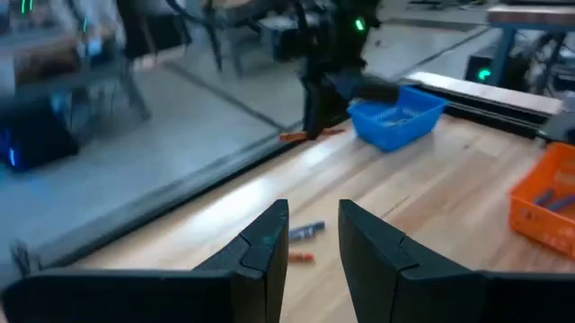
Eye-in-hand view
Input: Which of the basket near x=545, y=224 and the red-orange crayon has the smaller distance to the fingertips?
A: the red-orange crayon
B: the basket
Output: A
